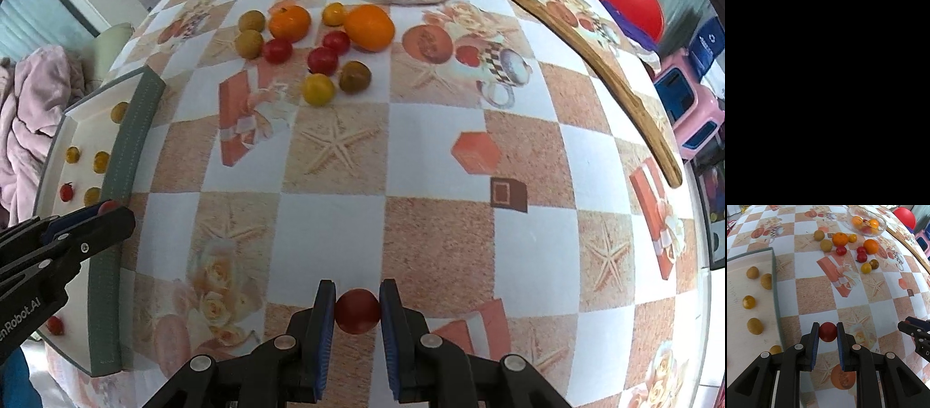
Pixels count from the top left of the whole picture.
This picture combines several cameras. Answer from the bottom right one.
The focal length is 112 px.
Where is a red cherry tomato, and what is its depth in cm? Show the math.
Position in the image: (827, 334)
Endpoints: (828, 321), (828, 342)
Apparent size = 342 − 321 = 21 px
Actual size ≈ 2.2 cm
Distance = focal length × actual size ÷ apparent size = 112 × 2.2 ÷ 21 = 11.7 cm
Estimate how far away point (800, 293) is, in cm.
18.6
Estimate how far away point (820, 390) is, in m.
0.132
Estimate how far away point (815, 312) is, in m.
0.178
